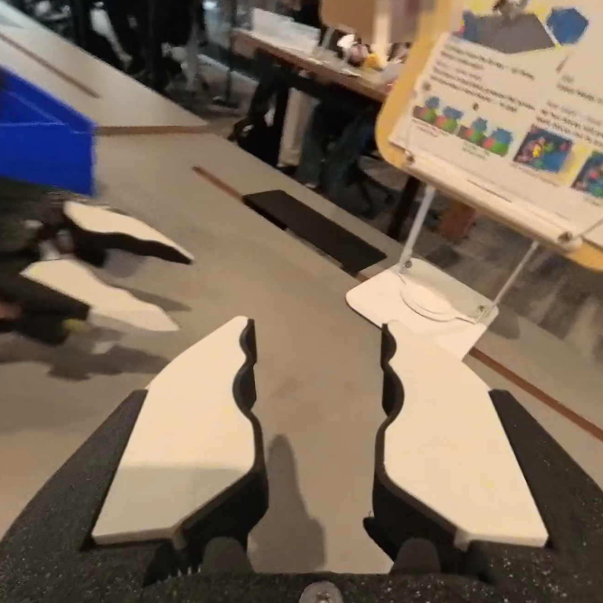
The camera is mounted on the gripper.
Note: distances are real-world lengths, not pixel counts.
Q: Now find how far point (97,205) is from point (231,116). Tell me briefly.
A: Roughly 148 in.
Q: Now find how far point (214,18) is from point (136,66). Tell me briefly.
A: Roughly 75 in.
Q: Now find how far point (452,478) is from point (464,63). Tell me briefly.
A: Roughly 19 in.
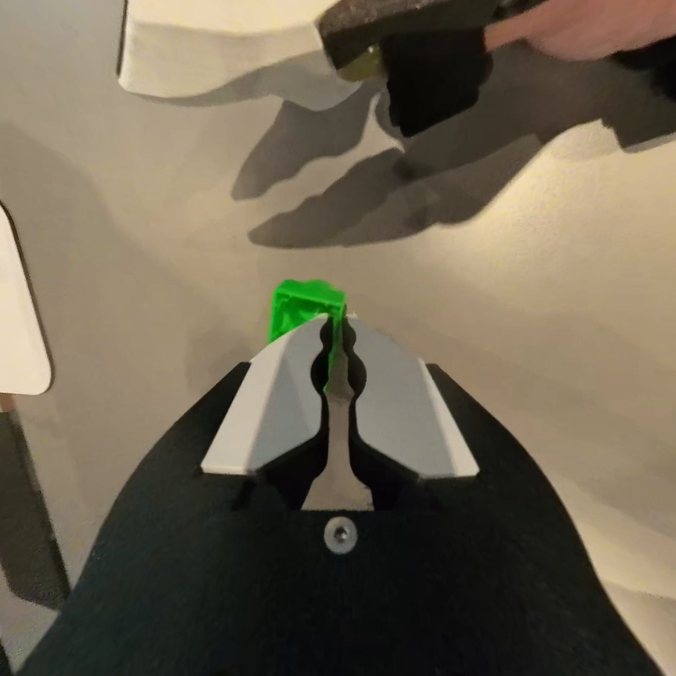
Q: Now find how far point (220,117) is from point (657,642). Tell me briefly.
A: Roughly 16 in.
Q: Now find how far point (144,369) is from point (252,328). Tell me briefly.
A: Roughly 4 in.
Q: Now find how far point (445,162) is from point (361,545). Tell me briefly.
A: Roughly 6 in.
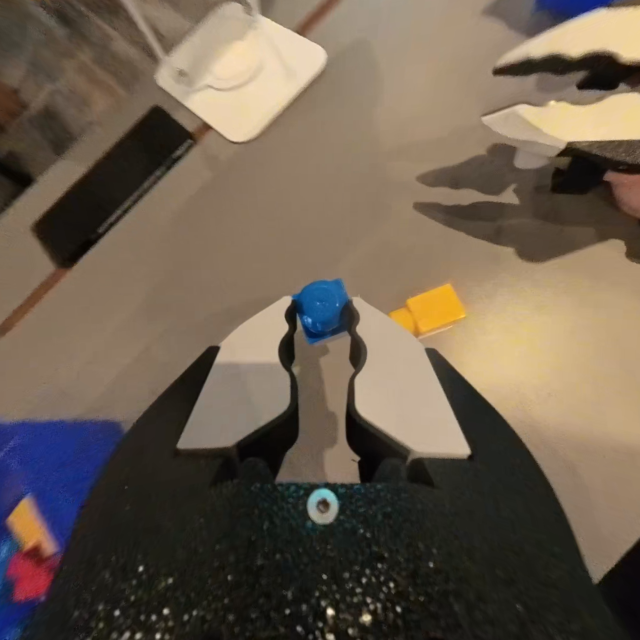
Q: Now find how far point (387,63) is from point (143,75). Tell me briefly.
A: Roughly 74 in.
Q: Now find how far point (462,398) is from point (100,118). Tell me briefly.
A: Roughly 86 in.
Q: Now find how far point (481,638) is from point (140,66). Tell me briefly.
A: Roughly 91 in.
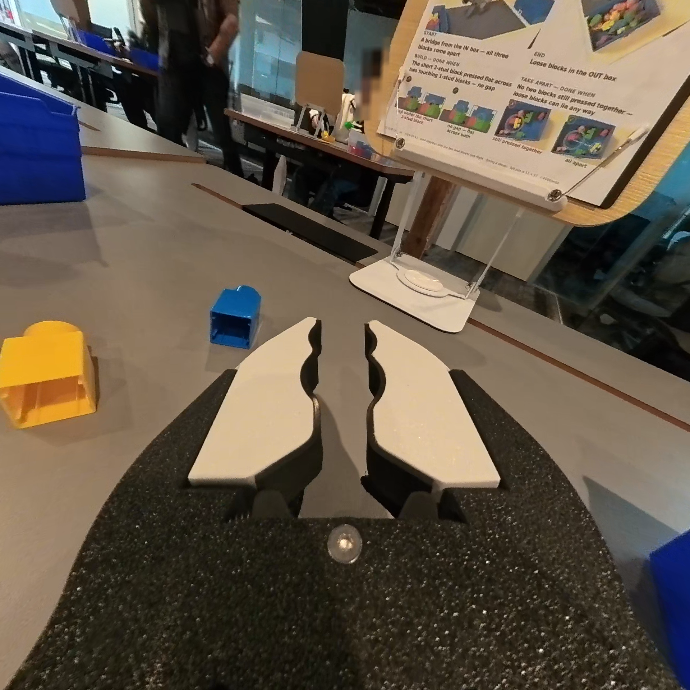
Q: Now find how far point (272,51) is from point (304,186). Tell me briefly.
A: Roughly 131 in.
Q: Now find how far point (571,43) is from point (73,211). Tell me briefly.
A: Roughly 23 in.
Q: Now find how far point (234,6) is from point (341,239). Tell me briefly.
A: Roughly 110 in.
